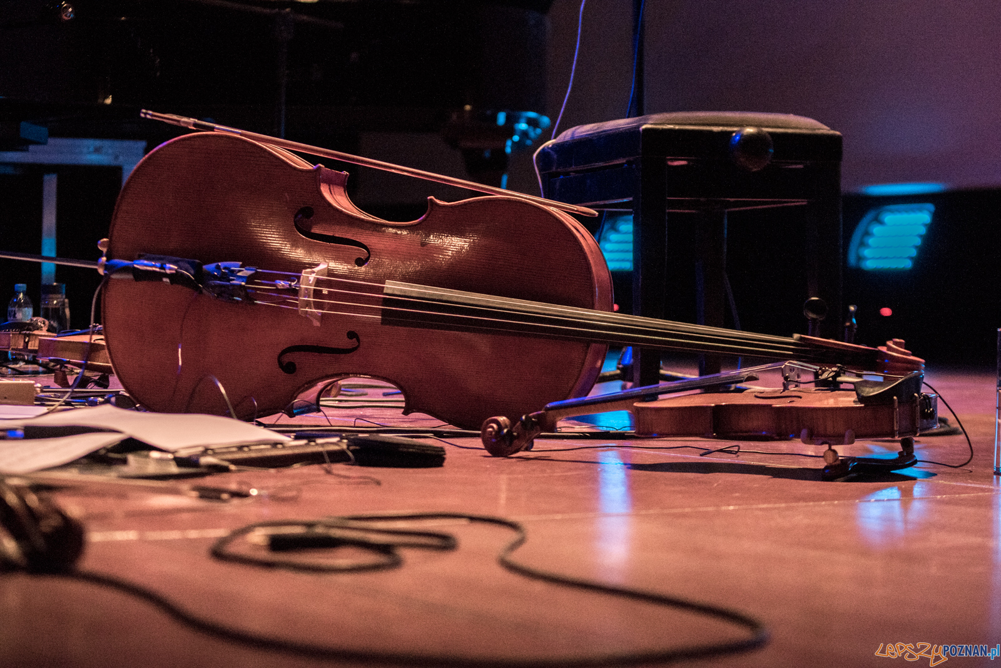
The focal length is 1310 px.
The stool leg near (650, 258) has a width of 0.05 metres.
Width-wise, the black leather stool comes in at 0.53 metres.
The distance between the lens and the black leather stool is 2.29 metres.
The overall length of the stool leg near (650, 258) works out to 0.39 metres.
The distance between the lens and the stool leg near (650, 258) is 2.24 metres.
